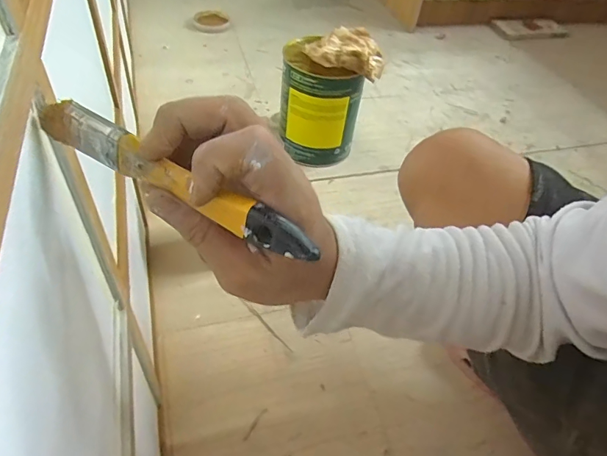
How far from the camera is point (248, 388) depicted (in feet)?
1.91

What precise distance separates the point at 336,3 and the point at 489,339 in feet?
5.15

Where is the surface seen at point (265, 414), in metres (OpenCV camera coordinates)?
(-0.050, 0.245, 0.564)

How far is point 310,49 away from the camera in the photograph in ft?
2.56

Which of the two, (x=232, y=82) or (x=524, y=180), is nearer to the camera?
(x=524, y=180)

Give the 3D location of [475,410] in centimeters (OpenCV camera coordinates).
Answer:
(23.6, 25.1, 59.0)

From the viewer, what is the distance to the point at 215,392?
571 mm

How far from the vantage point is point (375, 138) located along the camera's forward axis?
39.97 inches

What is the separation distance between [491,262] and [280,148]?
19.1 cm

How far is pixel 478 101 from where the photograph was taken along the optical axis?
3.852 feet

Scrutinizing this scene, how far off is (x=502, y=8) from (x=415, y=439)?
55.44 inches

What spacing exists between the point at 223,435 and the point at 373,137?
0.72 metres

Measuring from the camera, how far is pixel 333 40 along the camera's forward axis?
2.720 ft

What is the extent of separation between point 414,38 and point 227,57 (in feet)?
2.05

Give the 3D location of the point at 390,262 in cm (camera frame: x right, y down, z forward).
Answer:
(5.5, 2.1, 26.9)

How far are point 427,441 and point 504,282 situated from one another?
13.93 inches

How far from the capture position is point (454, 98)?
1178 mm

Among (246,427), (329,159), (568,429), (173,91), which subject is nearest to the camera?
(568,429)

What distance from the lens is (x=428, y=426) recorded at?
574 millimetres

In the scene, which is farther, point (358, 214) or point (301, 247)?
point (358, 214)

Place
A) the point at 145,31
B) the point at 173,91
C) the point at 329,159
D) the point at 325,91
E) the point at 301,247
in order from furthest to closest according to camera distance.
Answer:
the point at 145,31 > the point at 173,91 > the point at 329,159 > the point at 325,91 > the point at 301,247

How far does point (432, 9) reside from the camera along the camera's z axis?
140.0 centimetres

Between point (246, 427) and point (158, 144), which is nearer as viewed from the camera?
point (158, 144)
